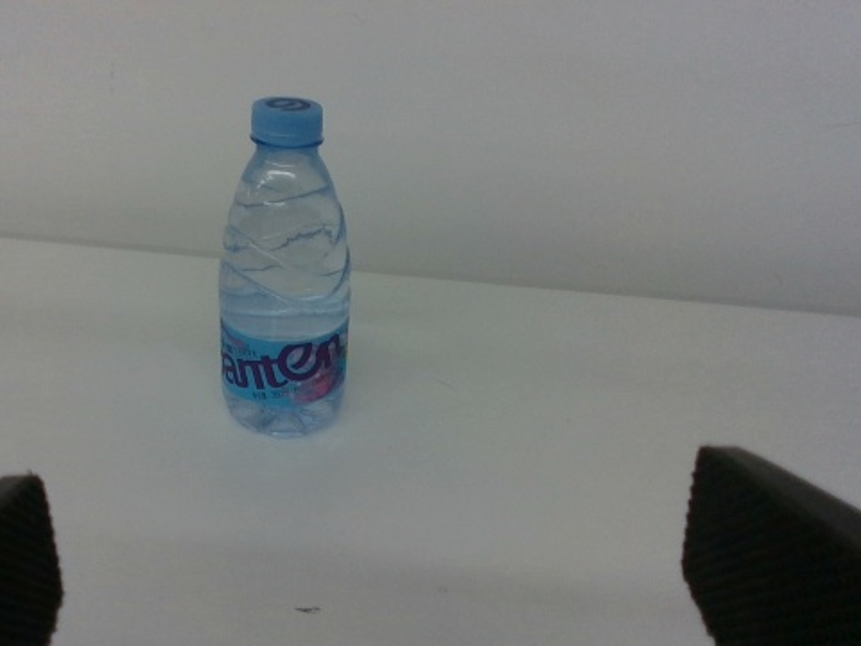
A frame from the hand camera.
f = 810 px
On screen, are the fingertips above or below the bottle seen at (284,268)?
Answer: Below
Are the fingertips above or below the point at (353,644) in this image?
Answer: Above
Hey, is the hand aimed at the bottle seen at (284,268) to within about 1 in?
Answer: No
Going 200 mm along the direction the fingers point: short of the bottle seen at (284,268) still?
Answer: Yes
